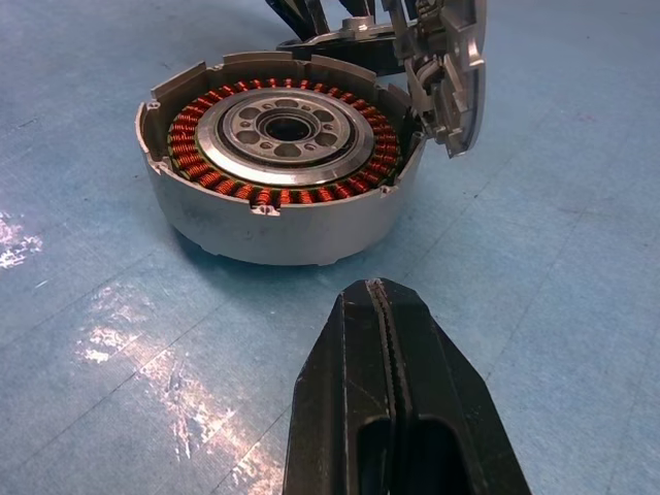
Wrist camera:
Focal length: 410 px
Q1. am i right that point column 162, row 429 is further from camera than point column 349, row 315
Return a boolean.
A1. True

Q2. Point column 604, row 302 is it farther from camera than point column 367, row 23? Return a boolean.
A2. False

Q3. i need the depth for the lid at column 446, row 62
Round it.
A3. 10 cm

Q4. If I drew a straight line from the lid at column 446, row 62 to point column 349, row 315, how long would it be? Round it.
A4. 7 cm

